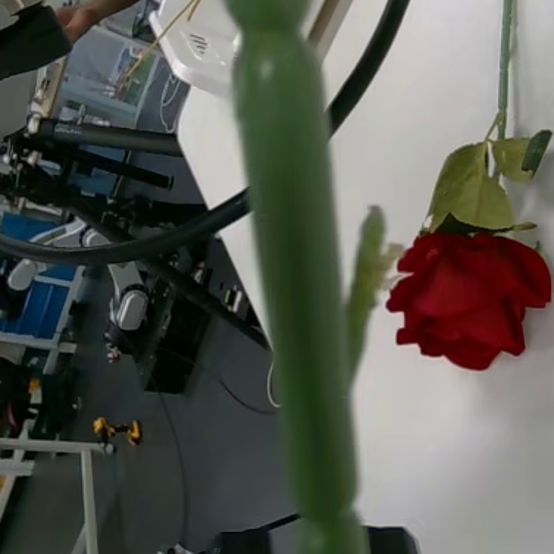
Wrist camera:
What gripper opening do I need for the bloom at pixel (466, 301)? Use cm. About 6.2 centimeters
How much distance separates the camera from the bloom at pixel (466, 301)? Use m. About 0.281 meters
